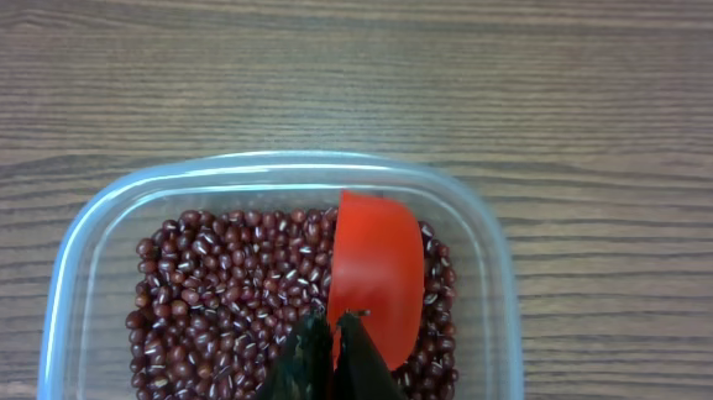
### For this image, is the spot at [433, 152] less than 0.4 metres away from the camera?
Yes

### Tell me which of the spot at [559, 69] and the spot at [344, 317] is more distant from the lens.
spot at [559, 69]

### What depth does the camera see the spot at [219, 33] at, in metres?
0.231

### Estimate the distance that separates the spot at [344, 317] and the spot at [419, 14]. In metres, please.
0.204

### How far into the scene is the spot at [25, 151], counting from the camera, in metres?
0.215

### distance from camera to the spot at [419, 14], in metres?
0.236

